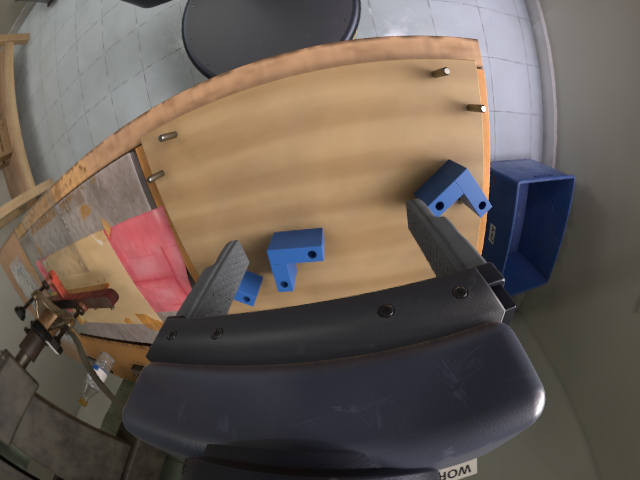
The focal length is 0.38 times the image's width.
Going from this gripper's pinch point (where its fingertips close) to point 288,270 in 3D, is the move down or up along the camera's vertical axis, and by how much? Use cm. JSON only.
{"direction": "down", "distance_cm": 3.6}

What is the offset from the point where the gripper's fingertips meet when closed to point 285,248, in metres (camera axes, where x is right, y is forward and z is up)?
(-0.035, 0.084, -0.013)

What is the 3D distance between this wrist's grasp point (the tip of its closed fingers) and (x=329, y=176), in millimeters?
105

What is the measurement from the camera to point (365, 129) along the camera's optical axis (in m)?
0.22

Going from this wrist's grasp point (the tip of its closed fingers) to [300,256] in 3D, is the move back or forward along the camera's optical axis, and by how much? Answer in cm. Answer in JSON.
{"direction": "forward", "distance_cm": 8.7}

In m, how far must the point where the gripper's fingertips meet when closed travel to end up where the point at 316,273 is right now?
0.15

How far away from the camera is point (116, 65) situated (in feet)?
2.27

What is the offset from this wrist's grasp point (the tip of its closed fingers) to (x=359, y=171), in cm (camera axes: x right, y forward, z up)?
(3.9, 8.2, 6.5)

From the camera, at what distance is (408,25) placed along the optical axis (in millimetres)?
661

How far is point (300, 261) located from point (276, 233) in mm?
48

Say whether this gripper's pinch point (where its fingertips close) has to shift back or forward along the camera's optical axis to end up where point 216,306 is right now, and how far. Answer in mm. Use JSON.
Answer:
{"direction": "back", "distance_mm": 39}

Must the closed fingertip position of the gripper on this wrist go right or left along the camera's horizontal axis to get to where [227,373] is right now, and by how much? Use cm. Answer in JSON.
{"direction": "left", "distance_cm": 2.5}

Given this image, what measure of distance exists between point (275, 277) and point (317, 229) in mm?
70

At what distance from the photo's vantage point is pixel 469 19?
597mm

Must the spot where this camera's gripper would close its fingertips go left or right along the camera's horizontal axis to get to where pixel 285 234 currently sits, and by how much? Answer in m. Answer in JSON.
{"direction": "left", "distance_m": 0.039}

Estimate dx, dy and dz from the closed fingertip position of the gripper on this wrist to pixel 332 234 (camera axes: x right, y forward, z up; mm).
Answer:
(13, 119, 2)

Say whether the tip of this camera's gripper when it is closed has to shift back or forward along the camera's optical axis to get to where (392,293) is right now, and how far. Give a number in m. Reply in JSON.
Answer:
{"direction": "back", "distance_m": 0.092}

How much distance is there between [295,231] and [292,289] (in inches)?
2.54

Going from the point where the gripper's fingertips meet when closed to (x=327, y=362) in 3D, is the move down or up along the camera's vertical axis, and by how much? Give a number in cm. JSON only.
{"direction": "down", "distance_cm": 3.2}

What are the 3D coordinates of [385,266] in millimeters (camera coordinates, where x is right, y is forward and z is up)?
(82, 295, -33)
